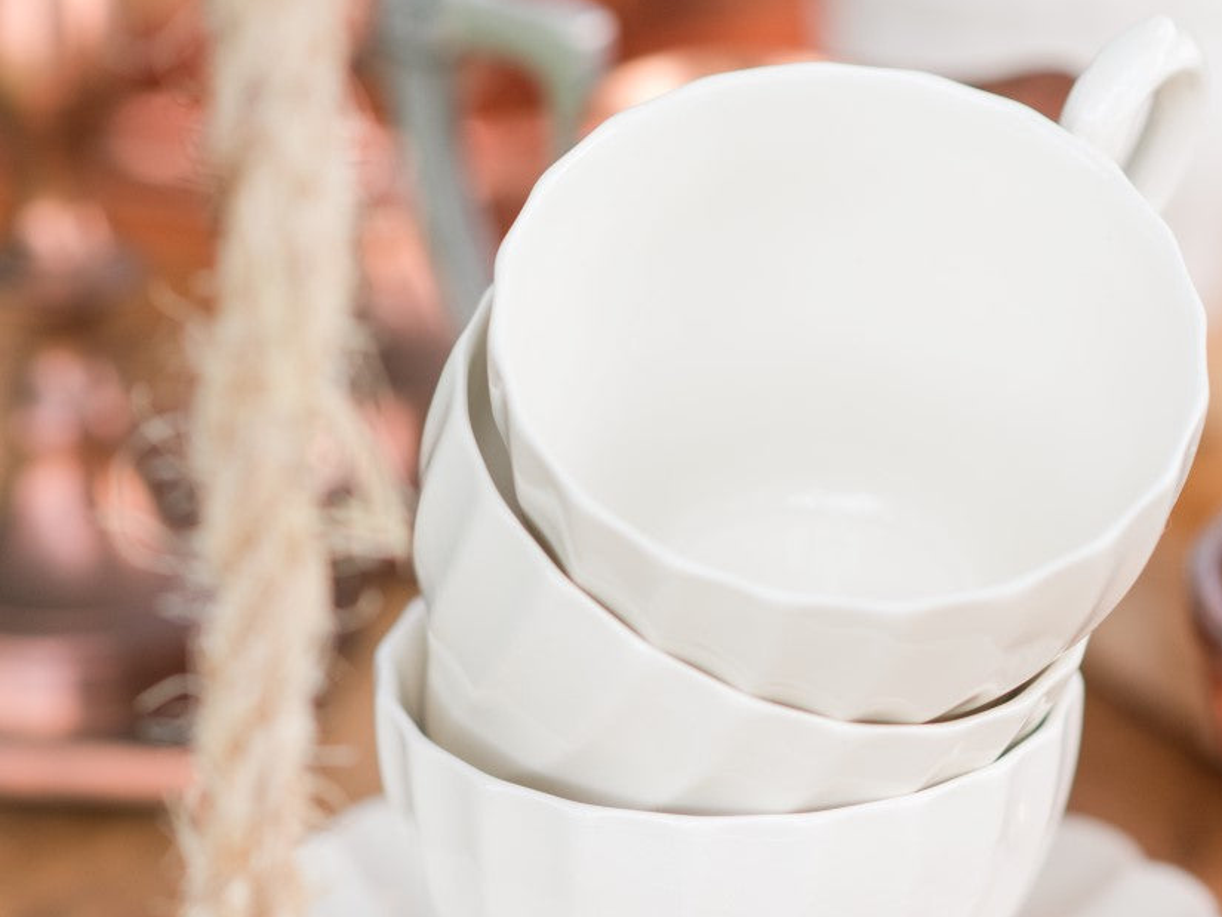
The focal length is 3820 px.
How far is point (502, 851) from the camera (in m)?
0.465
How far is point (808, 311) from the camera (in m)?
0.499
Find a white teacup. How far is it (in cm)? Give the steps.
Position in the image: (859, 371)
Endpoints: (514, 471), (1185, 279)
Span in pixels = √((1185 - 514)² + (471 - 279)²) = 698 px
Actual span ≈ 8.8 cm
Depth = focal length × actual span / span in pixels = 3820 × 8.8 / 698 = 48.2 cm
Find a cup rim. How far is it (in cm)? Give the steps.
Position in the image: (855, 603)
Endpoints: (495, 301), (1207, 402)
Span in pixels = √((1207 - 495)² + (402 - 301)²) = 719 px
Actual span ≈ 8.2 cm
Depth = focal length × actual span / span in pixels = 3820 × 8.2 / 719 = 43.6 cm
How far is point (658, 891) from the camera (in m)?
0.459
